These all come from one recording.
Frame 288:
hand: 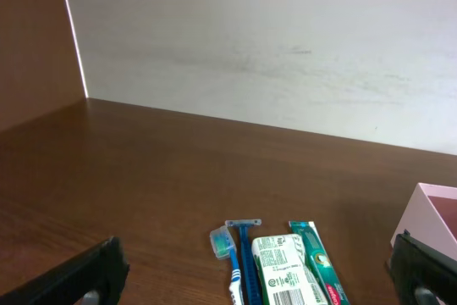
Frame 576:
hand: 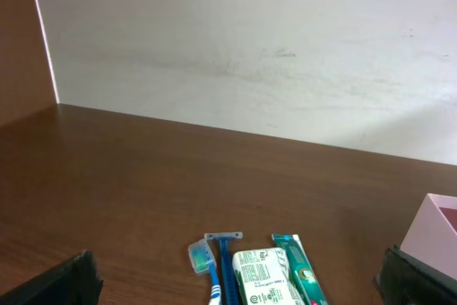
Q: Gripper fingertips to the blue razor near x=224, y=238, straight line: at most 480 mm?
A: Yep
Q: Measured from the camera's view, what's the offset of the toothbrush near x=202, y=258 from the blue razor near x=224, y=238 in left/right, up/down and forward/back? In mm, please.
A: 22 mm to the left; 13 mm down; 34 mm back
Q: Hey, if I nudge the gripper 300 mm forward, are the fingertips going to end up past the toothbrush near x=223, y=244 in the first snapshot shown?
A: Yep
